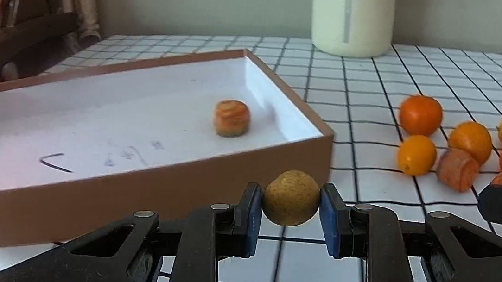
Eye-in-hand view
the small round yellow-brown fruit at (292,197) depth: 14 cm.
